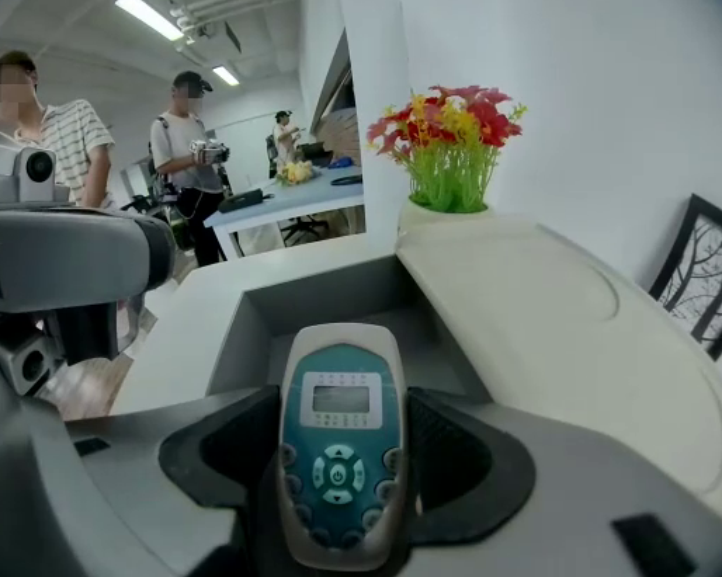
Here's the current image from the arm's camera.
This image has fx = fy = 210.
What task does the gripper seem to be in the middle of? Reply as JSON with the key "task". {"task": "holding a handheld controller over an open compartment, either putting it in or taking it out"}
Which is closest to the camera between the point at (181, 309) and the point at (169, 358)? the point at (169, 358)
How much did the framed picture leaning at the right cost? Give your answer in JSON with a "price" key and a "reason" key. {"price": null, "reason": "The photo doesn't show what the framed picture cost, so I can't tell."}
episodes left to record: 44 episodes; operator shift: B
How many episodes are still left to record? There are 44 episodes left to record.
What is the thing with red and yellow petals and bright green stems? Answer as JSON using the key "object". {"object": "a bunch of flowers"}
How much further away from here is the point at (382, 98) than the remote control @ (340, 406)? 26.7 centimeters
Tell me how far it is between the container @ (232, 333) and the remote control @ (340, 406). 8.6 centimeters
